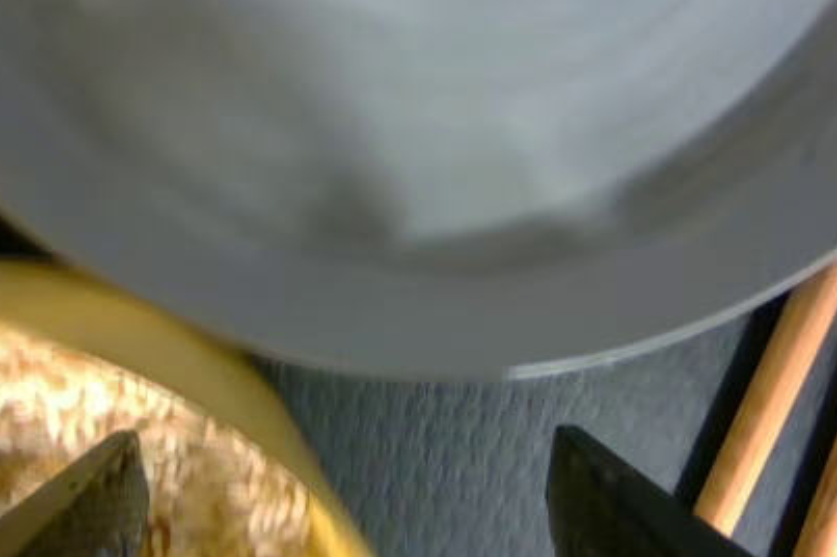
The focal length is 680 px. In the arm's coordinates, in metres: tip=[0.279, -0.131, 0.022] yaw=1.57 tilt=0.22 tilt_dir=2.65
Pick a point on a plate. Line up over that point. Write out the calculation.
Plate: at (455, 111)
Going straight down, the gripper lands at: (329, 364)
Offset right in the picture ≈ 0.021 m
Offset up in the picture ≈ 0.047 m
Picture right, in the arm's axes = (cos(yaw), sin(yaw)) = (cos(1.57), sin(1.57)) = (0.001, 1.000)
Picture up, in the arm's axes = (-sin(yaw), cos(yaw)) = (-1.000, 0.001)
Move = offset right × picture right + offset up × picture up = 0.021 × (0.001, 1.000) + 0.047 × (-1.000, 0.001) = (-0.047, 0.021) m
New position = tip + move = (0.279, -0.131) + (-0.047, 0.021) = (0.232, -0.110) m
Distance to move = √((-0.047)² + 0.021²) = 0.051 m
Lined up already (within 0.02 m)? 0.051 ≥ 0.02, so no
